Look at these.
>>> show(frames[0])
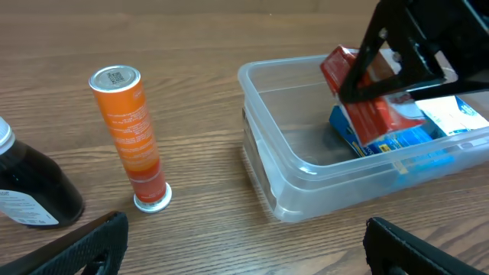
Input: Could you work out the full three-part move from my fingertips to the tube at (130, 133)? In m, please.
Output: 0.073 m to the left, 0.006 m up, 0.071 m forward.
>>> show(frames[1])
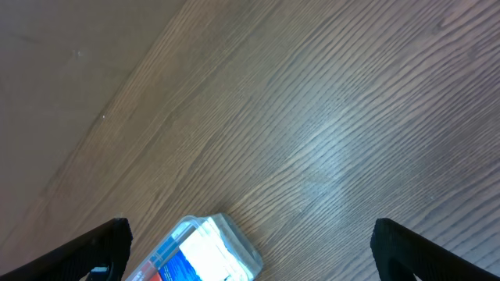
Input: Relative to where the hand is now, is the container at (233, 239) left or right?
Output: Left.
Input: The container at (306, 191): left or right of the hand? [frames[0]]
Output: Right.
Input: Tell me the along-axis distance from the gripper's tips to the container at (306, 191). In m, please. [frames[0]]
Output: 0.079 m.
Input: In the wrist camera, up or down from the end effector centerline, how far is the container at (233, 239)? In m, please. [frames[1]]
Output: 0.235 m down.
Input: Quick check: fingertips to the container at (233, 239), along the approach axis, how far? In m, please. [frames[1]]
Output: 0.223 m.
